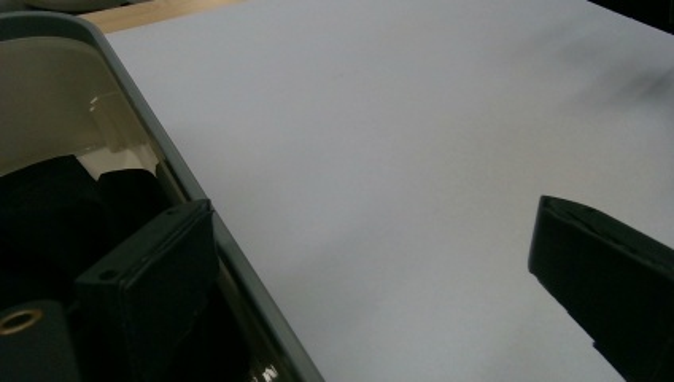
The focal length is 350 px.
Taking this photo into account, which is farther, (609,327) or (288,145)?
(288,145)

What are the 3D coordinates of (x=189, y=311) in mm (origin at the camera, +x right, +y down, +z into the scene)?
(-33, 28, 79)

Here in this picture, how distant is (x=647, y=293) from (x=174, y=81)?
31.8 centimetres

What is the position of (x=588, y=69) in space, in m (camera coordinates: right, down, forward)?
(0.272, -0.130, 0.365)

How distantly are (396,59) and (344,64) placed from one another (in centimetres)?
5.5

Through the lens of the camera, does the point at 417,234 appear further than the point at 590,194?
No

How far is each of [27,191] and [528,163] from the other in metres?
0.333

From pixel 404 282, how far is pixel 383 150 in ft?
0.343

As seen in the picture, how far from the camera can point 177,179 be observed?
0.118 metres

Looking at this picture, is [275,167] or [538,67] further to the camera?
[538,67]

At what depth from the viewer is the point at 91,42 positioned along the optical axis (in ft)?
0.572

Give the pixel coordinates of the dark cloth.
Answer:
(48, 207)

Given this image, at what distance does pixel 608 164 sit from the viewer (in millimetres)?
271

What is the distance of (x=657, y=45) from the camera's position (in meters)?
0.415

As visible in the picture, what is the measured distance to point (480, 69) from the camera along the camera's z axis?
346 mm

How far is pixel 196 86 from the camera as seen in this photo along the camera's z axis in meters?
0.288

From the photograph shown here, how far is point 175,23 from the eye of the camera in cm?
35.3

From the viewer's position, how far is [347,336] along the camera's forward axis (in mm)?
171
